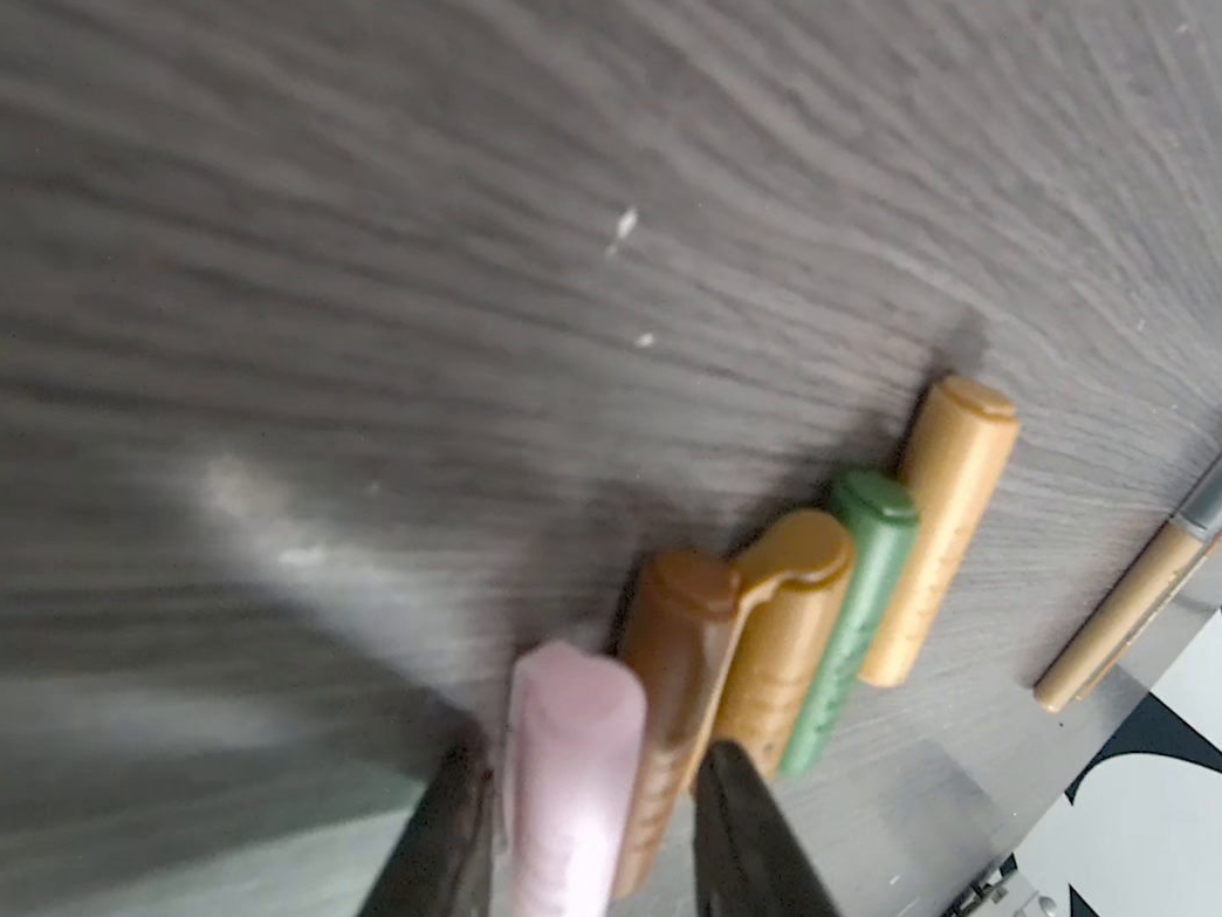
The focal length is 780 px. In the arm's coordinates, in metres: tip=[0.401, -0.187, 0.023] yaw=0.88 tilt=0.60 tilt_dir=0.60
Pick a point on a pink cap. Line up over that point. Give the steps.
Pink cap: pixel (561, 871)
Spot straight below the gripper: (581, 798)
Offset right in the picture ~ -0.005 m
Offset up in the picture ~ -0.003 m
Picture right, in the arm's axes = (cos(yaw), sin(yaw)) = (cos(0.88), sin(0.88)) = (0.637, 0.771)
Picture up, in the arm's axes = (-sin(yaw), cos(yaw)) = (-0.771, 0.637)
Move = offset right * picture right + offset up * picture up = -0.005 * (0.637, 0.771) + (-0.003) * (-0.771, 0.637) = (-0.001, -0.006) m
New position = tip + move = (0.401, -0.187) + (-0.001, -0.006) = (0.400, -0.193) m
Distance to move = sqrt((-0.001)**2 + (-0.006)**2) = 0.006 m
Lined up to begin with (within 0.02 m)? 0.006 < 0.02, so yes
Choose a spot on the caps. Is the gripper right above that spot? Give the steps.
Caps: pixel (785, 635)
Spot straight below the gripper: (581, 798)
Offset right in the picture ~ 0.033 m
Offset up in the picture ~ 0.006 m
Picture right, in the arm's axes = (cos(yaw), sin(yaw)) = (cos(0.88), sin(0.88)) = (0.637, 0.771)
Picture up, in the arm's axes = (-sin(yaw), cos(yaw)) = (-0.771, 0.637)
Move = offset right * picture right + offset up * picture up = 0.033 * (0.637, 0.771) + 0.006 * (-0.771, 0.637) = (0.016, 0.029) m
New position = tip + move = (0.401, -0.187) + (0.016, 0.029) = (0.417, -0.158) m
Distance to move = sqrt(0.016**2 + 0.029**2) = 0.033 m
Lined up (within 0.02 m)? 0.033 >= 0.02, so no
